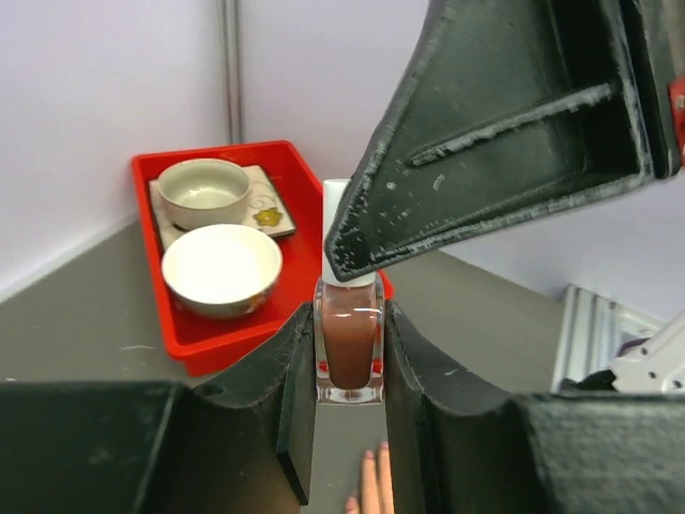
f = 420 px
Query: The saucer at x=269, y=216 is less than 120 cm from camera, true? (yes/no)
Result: Yes
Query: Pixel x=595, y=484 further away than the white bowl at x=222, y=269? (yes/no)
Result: No
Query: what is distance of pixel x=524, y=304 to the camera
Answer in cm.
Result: Along the camera's viewing axis, pixel x=524, y=304 is 69.4 cm out.
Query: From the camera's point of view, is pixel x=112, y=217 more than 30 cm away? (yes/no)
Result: Yes
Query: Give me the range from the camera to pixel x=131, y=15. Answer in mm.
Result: The z-distance from the camera to pixel x=131, y=15 is 606 mm.
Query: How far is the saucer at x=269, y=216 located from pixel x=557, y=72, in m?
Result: The real-world distance between the saucer at x=269, y=216 and pixel x=557, y=72 is approximately 0.646 m.
